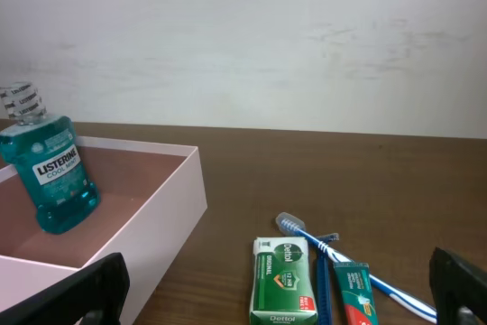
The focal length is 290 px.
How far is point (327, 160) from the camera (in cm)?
51.6
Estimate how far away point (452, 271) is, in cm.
7.7
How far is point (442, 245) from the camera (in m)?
0.333
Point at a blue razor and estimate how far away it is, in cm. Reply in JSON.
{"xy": [322, 276], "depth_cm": 27.8}
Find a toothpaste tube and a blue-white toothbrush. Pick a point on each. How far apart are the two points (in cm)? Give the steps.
Toothpaste tube: at (353, 293), depth ≈ 25.6 cm
Blue-white toothbrush: at (378, 284), depth ≈ 27.9 cm
Offset across the image ≈ 3.0 cm
Depth offset = 27.9 - 25.6 = 2.3 cm
Straight-line distance = √(offset across the image² + depth offset²) = √(3.0² + 2.3²) = 3.8 cm
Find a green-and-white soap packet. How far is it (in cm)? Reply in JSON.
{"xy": [285, 280], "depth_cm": 25.6}
